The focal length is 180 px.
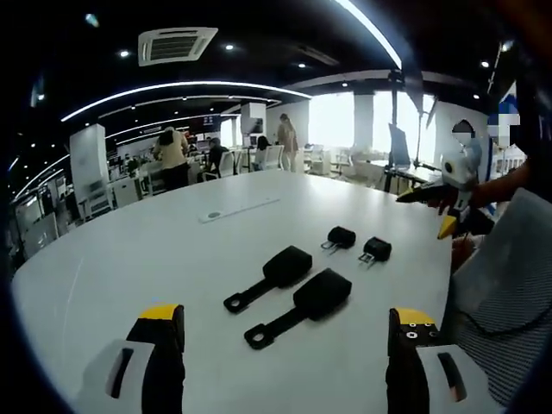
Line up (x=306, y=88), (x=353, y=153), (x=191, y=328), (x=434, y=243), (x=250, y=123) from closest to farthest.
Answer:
(x=191, y=328)
(x=434, y=243)
(x=353, y=153)
(x=306, y=88)
(x=250, y=123)

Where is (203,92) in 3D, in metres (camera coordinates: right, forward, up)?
(-2.226, 3.805, 3.582)

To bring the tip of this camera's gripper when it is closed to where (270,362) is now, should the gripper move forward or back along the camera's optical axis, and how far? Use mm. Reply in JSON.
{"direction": "forward", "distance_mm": 45}

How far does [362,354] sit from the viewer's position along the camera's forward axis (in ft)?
0.521

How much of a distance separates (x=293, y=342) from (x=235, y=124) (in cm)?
660.2

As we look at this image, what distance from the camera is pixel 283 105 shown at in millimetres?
5364

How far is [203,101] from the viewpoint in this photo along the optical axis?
4.602 meters

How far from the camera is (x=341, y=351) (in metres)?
0.167

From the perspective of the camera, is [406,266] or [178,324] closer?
[178,324]

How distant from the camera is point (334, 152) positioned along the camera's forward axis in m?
4.192

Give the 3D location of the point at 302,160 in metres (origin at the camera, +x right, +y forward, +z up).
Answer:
(0.419, 3.954, 1.358)

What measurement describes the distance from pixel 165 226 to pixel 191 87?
4953 mm

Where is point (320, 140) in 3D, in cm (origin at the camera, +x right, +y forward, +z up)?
(105.9, 483.5, 233.5)

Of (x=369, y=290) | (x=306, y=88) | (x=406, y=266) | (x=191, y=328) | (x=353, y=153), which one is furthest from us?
(x=306, y=88)

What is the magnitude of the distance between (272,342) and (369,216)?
452 mm

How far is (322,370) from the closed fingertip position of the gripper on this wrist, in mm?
117

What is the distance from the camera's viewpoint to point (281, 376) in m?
0.144

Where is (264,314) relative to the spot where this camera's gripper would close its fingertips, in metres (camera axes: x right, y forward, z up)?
(-0.030, 0.111, -0.070)

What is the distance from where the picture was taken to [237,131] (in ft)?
18.148

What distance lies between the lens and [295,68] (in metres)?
3.352

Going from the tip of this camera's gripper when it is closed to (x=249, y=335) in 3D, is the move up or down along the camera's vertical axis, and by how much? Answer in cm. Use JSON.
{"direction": "down", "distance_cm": 7.9}

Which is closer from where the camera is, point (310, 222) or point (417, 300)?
point (417, 300)

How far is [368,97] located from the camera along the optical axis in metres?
3.424

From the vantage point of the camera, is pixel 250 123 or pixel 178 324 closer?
pixel 178 324

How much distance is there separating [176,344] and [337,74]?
4872 millimetres

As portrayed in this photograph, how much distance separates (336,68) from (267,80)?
1932 mm

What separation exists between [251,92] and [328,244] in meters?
5.862
